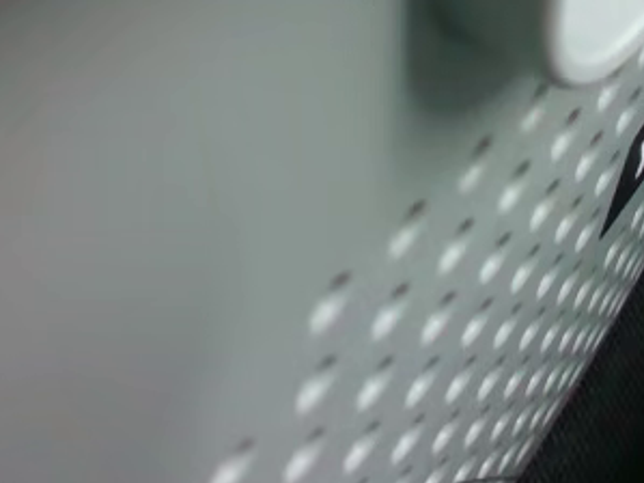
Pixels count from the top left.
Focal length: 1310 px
How far back from the point seen at column 205, row 203 is the spot at pixel column 604, row 145 along the optical axis, in centimetres? Return JSON.
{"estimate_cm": 6.4}
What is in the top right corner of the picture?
A rounded object with a white end
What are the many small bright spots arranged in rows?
Holes in a grey panel
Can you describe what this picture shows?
A blurry, tilted close-up of a smooth grey surface with rows of small holes, a rounded white-ended object at the top, and a dark textured area at the edge.
the depth at the spot at pixel column 546, row 48, in centimetres? Return JSON.
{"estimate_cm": 7.5}
The spot at pixel column 160, row 391 vs the spot at pixel column 410, row 479: is the first one nearer the camera? Return JSON.
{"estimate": true}
